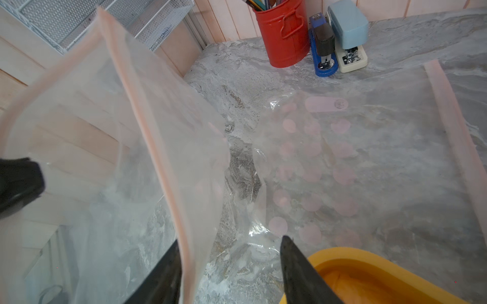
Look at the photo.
Operator: Left or right: which way must the jaws travel to line up with the glossy yellow tray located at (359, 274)?
Robot: right
Operator: How far in front of the end effector tip, along its axis, is the glossy yellow tray?
Robot: Estimated 2.3cm.
